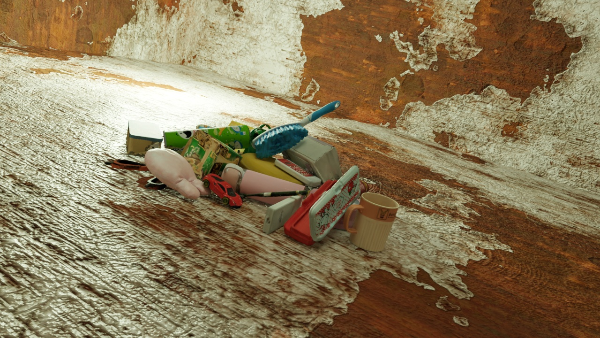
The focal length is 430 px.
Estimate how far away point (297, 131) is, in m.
1.206
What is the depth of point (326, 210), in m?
0.861
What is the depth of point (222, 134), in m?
1.164
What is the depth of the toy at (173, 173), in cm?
96.3
